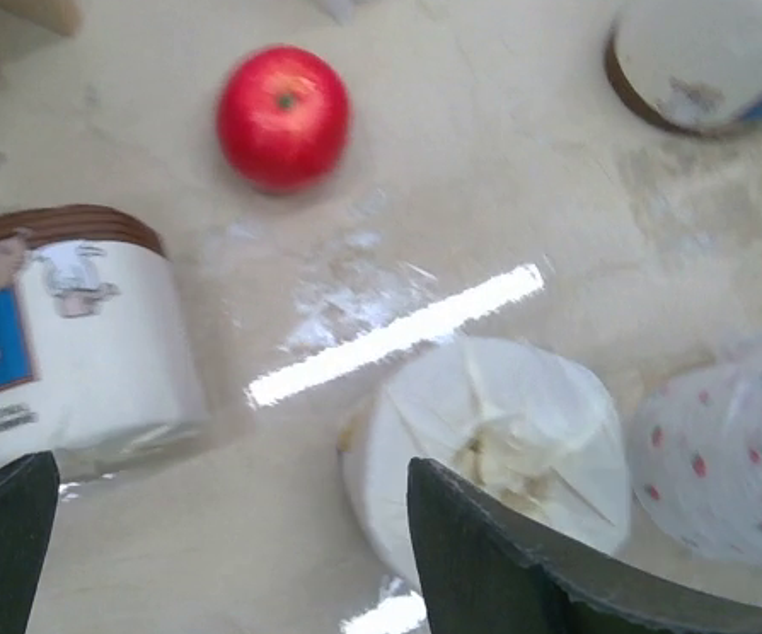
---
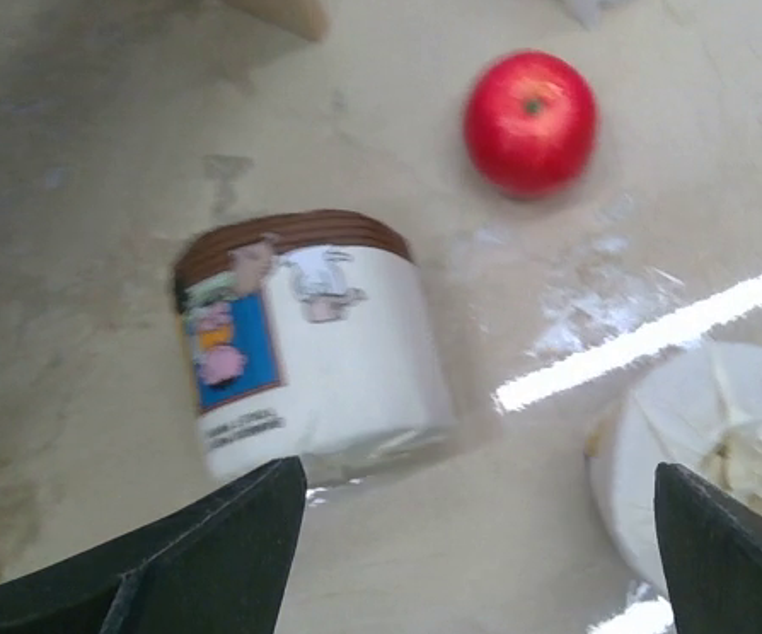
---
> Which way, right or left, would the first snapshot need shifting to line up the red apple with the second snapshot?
right
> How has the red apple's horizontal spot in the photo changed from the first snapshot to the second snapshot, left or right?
right
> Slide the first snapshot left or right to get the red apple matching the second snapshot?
right
